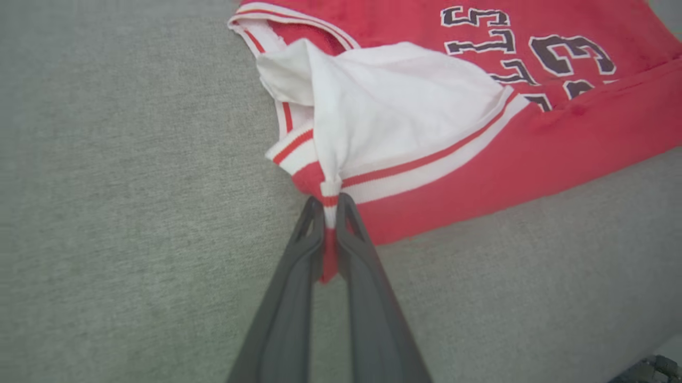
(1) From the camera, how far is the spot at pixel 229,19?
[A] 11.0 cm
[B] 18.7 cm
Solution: B
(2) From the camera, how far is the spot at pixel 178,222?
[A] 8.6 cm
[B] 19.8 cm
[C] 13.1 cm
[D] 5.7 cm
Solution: C
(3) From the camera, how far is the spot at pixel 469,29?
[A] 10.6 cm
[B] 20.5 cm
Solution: B
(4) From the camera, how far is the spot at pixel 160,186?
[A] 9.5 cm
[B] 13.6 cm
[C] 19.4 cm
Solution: B
